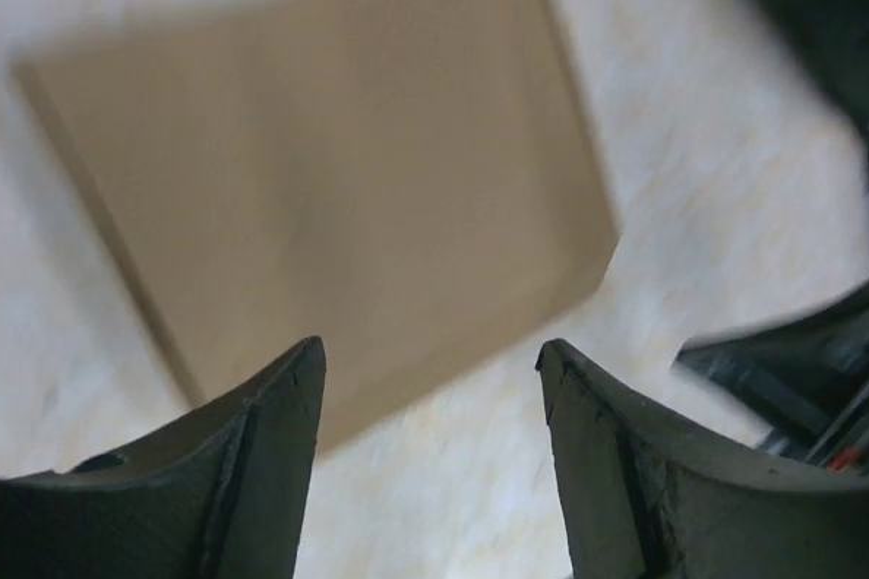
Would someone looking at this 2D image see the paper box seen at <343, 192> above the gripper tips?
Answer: yes
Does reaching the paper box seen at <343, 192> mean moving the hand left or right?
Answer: left
